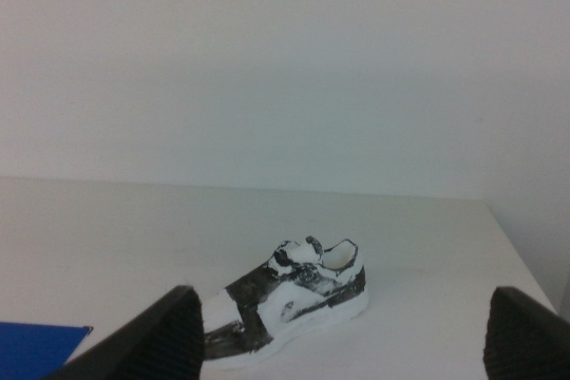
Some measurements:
Question: Give me the depth of the shoe. Give it in mm. Answer in a sentence.
Answer: Relative to the camera, the shoe sits at a depth of 360 mm.

Question: gripper has to go left to reach the shoe?
Answer: yes

